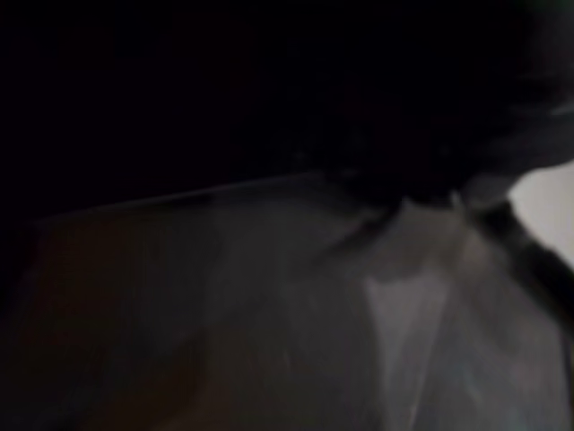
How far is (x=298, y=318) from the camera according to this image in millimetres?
76

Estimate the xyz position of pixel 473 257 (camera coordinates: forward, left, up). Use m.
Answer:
(0.105, -0.069, -0.013)

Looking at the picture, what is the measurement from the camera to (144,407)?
0.057 meters

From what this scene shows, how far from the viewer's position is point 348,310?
82 mm

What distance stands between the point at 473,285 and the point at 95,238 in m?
0.123

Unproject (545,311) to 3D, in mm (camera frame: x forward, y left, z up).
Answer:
(129, -120, -41)

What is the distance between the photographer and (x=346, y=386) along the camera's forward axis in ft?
0.231

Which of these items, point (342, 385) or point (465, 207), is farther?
point (465, 207)

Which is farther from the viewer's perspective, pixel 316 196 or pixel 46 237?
pixel 316 196

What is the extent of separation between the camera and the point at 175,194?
0.249ft

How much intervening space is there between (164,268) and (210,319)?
18mm

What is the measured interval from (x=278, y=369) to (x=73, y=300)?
5.1cm

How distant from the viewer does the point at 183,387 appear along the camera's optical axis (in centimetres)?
6.1

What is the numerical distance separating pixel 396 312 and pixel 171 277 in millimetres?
68

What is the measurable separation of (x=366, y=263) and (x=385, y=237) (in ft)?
0.041

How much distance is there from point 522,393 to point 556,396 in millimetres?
28

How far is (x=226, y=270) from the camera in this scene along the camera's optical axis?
7.7cm

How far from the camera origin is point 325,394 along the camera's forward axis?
0.068m

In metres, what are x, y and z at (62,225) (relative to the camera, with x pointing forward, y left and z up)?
(0.066, 0.057, 0.000)

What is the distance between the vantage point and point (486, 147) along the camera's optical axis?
0.076 meters
